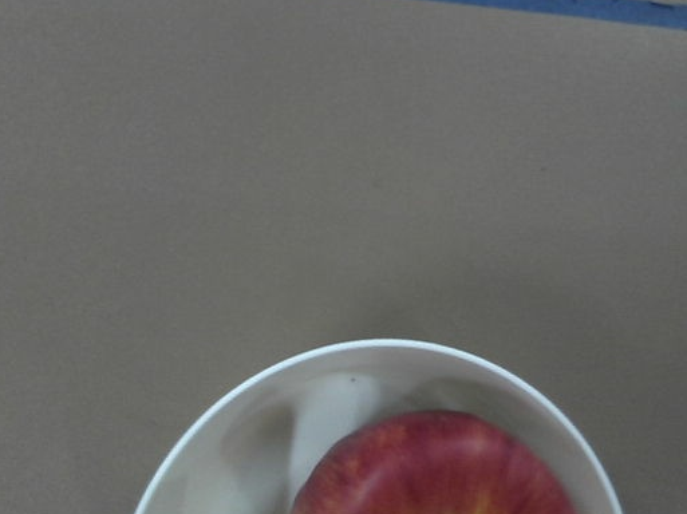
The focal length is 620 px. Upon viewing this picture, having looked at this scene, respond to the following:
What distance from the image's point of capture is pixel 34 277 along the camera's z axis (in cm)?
19.8

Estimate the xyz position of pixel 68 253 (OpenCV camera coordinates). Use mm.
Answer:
(-86, -1, 200)

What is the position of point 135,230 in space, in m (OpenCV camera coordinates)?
(-0.066, -0.008, 0.201)

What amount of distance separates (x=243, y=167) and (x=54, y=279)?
0.07 m

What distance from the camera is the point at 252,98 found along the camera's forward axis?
8.17 inches

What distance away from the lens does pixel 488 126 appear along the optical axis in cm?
20.9

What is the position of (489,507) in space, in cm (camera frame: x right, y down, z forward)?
(3.5, 6.1, 15.0)

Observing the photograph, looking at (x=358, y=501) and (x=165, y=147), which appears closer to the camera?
(x=358, y=501)

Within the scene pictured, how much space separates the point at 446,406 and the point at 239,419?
60 millimetres

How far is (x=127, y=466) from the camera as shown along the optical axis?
0.630 feet

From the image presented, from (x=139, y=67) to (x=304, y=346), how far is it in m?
0.11

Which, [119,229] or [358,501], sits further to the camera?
[119,229]

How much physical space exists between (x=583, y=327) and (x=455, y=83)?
0.09 metres

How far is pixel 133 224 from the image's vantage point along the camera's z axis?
201mm

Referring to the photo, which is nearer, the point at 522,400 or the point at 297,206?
the point at 522,400

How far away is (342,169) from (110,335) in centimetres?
9.0

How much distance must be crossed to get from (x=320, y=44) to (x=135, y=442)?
14.1 cm

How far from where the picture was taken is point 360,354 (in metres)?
0.16

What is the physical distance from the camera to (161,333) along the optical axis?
7.76 inches

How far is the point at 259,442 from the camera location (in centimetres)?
18.0

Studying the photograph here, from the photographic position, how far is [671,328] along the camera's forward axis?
7.95 inches
